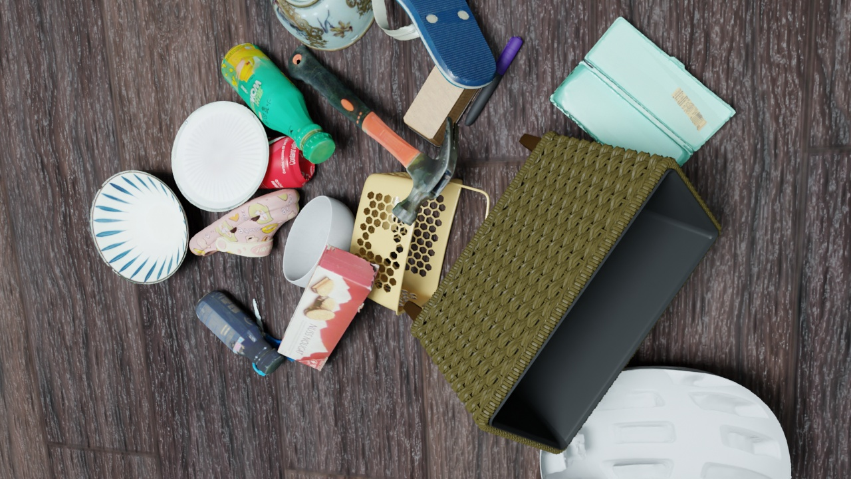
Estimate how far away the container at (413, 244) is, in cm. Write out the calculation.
Endpoints: (398, 172), (398, 315)
Actual span ≈ 19.4 cm
Apparent span = 315 - 172 = 143 px
Focal length ≈ 610 px
Distance from the camera = focal length · actual span / apparent span = 610 · 19.4 / 143 = 82.8 cm
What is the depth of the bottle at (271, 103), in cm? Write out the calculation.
Endpoints: (228, 51), (328, 158)
Actual span ≈ 20.5 cm
Apparent span = √((328 - 228)² + (158 - 51)²) = 146 px
Distance from the camera = focal length · actual span / apparent span = 610 · 20.5 / 146 = 85.7 cm
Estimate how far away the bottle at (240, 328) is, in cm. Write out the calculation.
Endpoints: (203, 296), (276, 368)
Actual span ≈ 16.1 cm
Apparent span = √((276 - 203)² + (368 - 296)²) = 103 px
Distance from the camera = focal length · actual span / apparent span = 610 · 16.1 / 103 = 95.3 cm
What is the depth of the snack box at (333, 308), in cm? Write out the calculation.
Endpoints: (354, 254), (300, 362)
Actual span ≈ 16.8 cm
Apparent span = √((354 - 300)² + (362 - 254)²) = 121 px
Distance from the camera = focal length · actual span / apparent span = 610 · 16.8 / 121 = 84.7 cm
